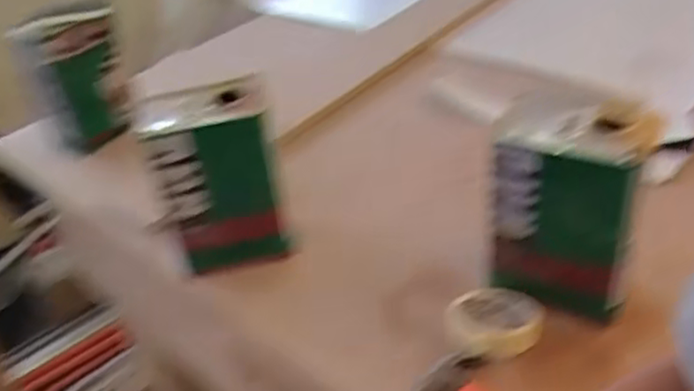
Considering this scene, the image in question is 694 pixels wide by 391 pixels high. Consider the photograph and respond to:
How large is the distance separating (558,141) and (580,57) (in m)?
0.736

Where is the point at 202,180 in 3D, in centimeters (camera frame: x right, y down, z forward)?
(-17.6, -1.8, 83.3)

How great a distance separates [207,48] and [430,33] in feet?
1.572

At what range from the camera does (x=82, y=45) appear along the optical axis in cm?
114.9

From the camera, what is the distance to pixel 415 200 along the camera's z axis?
3.394 ft

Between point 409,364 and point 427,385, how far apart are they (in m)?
0.042

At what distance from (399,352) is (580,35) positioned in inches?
33.50

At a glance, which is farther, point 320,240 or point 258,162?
point 320,240

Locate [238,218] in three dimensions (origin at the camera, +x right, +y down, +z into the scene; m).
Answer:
(-0.141, 0.029, 0.893)

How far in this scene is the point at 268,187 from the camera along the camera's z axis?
877 mm

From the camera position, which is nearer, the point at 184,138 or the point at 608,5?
the point at 184,138

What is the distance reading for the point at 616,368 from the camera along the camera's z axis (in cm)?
75.0

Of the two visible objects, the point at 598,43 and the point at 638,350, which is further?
the point at 598,43

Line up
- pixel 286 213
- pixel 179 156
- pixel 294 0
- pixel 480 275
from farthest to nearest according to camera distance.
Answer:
pixel 294 0 > pixel 480 275 > pixel 286 213 > pixel 179 156

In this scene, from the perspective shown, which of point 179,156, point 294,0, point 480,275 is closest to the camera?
point 179,156

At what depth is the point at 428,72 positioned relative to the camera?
133.9cm

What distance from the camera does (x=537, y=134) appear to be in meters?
0.677

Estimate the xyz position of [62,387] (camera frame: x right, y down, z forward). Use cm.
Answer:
(-69.8, 47.0, 167.7)

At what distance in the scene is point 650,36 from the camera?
1.411m

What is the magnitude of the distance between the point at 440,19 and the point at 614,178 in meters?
0.883

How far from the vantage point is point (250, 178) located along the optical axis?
856mm

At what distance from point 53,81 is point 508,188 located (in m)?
0.774

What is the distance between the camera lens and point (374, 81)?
130.8 cm
